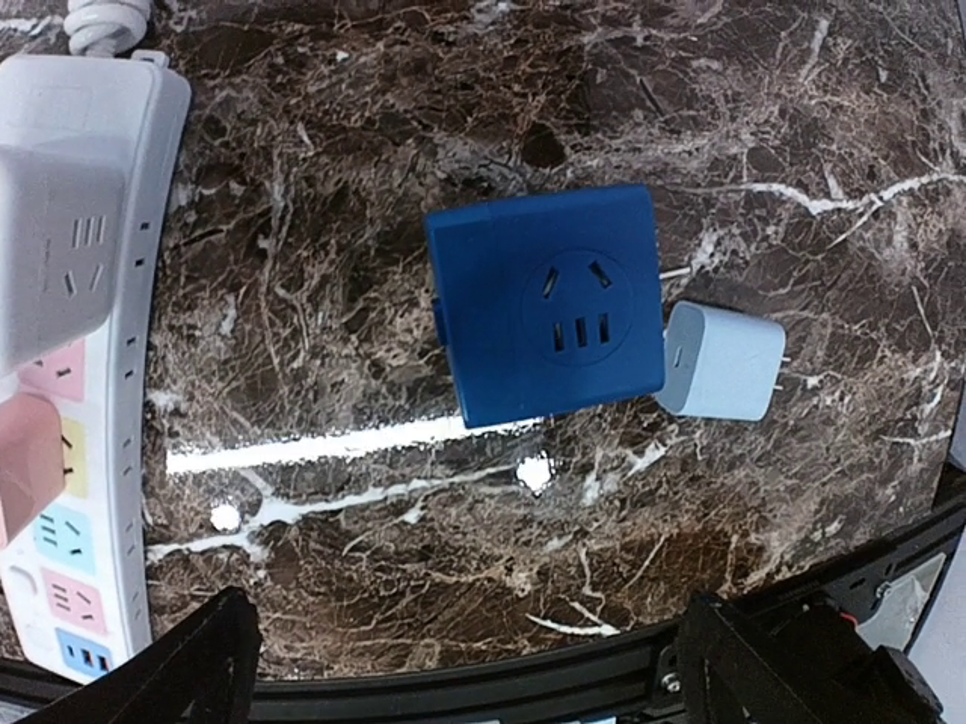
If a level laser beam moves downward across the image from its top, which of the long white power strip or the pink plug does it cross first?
The long white power strip
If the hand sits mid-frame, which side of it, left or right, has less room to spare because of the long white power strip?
Left
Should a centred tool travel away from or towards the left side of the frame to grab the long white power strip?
Towards
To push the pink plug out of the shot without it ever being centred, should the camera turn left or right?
Right
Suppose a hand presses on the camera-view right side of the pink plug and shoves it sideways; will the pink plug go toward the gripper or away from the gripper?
Away from the gripper
